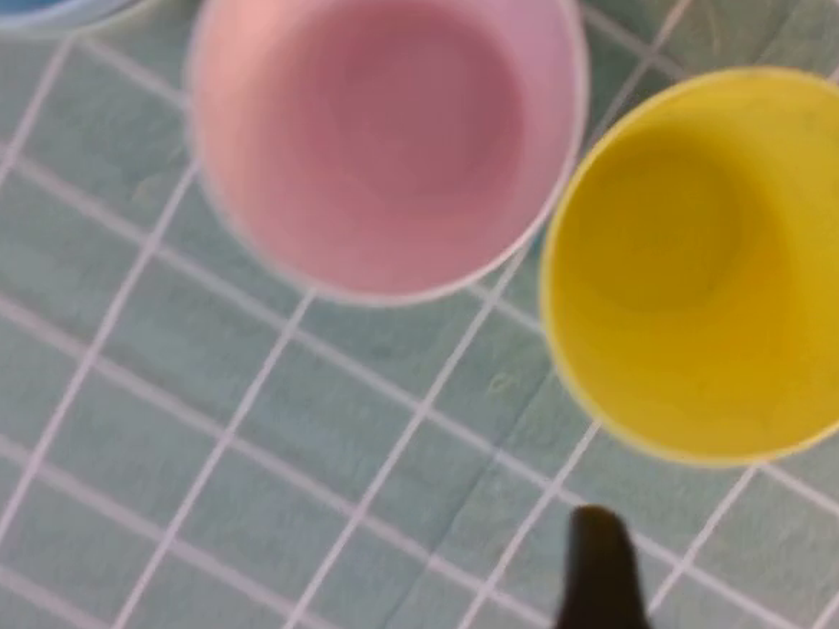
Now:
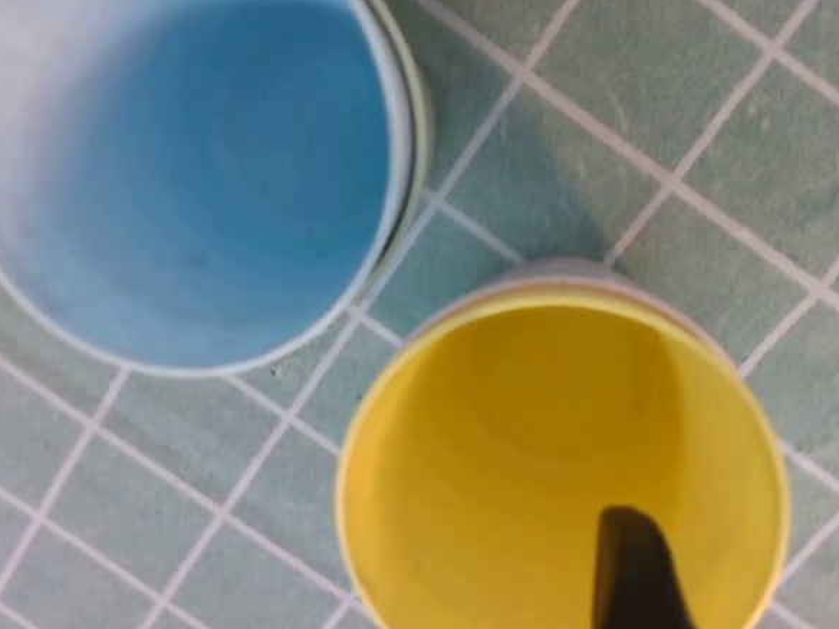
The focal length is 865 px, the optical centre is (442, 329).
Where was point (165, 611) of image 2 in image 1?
[38, 472]
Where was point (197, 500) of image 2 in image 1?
[60, 348]
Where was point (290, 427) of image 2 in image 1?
[148, 259]
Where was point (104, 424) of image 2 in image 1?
out of view
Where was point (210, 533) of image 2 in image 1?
[76, 382]
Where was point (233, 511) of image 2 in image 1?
[98, 356]
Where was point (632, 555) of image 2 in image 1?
on the gripper
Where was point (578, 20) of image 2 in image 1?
out of view
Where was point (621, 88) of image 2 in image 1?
out of view
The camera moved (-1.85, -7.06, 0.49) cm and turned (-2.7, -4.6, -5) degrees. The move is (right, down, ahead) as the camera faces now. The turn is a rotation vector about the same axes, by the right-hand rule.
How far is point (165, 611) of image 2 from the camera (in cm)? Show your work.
Match in image 1: (38, 472)
Lens distortion: small
With the camera's turn undone = (38, 472) rotated by (2.7, 4.6, 5) degrees = (113, 395)
Disparity in y = 395 - 611 = -216 px
Pixels from centre = 395 - 329 = 66 px
Depth = (focal length × move down - pixels from centre × move ahead) / disparity = (865 × (-7.06) - 66 × 0.49) / (-216) = (-6106.9 - 32.34) / (-216) = -6139.24 / (-216) = 28.4 cm
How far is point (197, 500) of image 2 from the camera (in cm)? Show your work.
Match in image 1: (60, 348)
Lens distortion: small
With the camera's turn undone = (60, 348) rotated by (2.7, 4.6, 5) degrees = (141, 278)
Disparity in y = 278 - 500 = -222 px
Pixels from centre = 278 - 329 = -51 px
Depth = (focal length × move down - pixels from centre × move ahead) / disparity = (865 × (-7.06) - (-51) × 0.49) / (-222) = (-6106.9 - (-24.99)) / (-222) = -6081.91 / (-222) = 27.4 cm
